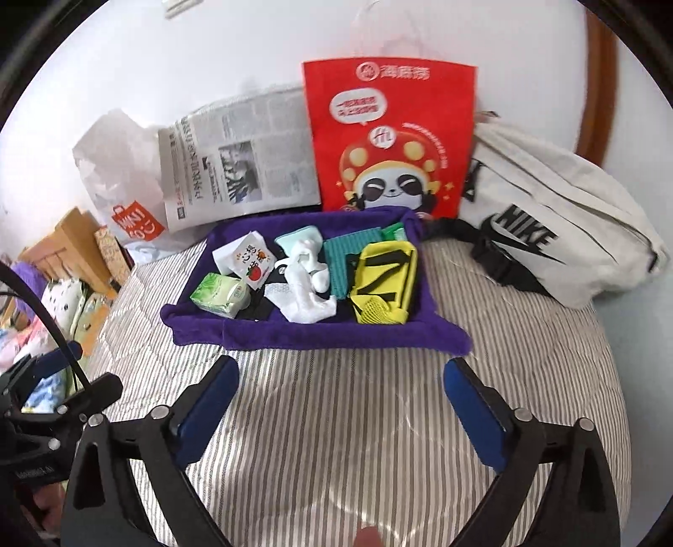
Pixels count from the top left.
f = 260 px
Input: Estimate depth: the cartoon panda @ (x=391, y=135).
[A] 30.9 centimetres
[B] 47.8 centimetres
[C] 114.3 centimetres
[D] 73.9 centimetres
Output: A
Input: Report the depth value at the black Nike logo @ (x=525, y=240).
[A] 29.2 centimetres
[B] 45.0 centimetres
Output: A
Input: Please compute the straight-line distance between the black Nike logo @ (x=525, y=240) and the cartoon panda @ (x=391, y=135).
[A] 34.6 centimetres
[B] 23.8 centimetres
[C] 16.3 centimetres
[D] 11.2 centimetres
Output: B
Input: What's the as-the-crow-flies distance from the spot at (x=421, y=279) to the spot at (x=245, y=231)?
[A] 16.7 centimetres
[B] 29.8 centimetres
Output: B
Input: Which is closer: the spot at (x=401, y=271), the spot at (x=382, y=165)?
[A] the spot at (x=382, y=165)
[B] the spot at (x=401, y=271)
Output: B
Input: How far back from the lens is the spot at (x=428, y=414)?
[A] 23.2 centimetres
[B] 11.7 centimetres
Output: A
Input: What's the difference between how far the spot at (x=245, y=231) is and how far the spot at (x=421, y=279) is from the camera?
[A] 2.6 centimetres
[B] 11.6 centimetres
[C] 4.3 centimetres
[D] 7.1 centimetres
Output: B
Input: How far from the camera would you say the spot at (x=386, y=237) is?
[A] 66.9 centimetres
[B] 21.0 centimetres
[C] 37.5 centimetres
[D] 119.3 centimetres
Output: C
